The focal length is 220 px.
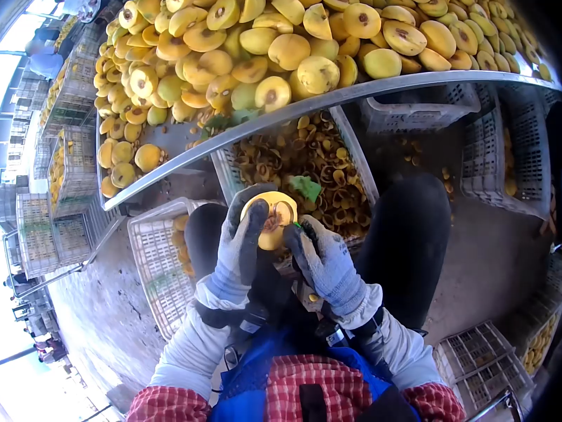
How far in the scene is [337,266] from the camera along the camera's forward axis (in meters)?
0.246

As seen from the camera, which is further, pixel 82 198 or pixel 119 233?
pixel 119 233

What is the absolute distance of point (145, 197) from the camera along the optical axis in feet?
3.256

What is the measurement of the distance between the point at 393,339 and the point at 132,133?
2.398ft

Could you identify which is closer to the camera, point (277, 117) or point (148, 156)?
point (277, 117)

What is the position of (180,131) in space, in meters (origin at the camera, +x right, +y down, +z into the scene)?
(-0.225, -0.185, 0.431)

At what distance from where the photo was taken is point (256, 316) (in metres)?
0.263

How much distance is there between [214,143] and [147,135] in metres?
0.284

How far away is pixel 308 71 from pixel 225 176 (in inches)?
14.43

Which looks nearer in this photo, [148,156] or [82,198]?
[148,156]

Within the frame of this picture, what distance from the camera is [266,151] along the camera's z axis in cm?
59.4

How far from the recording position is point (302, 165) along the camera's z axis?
0.599 m

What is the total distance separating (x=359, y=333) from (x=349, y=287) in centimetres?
7.8

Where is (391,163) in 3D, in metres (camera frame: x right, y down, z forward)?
(0.384, -0.165, 0.663)

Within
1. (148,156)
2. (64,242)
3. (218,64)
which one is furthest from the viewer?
(64,242)

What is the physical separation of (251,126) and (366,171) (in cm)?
26.7

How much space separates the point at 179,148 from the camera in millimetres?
438

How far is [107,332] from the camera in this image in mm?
1383

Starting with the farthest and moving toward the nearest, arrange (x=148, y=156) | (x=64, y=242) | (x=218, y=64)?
1. (x=64, y=242)
2. (x=148, y=156)
3. (x=218, y=64)

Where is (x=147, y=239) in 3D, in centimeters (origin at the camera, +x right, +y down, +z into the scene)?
(-54.4, 11.3, 75.7)

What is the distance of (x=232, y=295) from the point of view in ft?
0.862

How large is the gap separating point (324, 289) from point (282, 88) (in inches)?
11.91

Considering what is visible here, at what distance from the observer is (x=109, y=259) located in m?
1.175
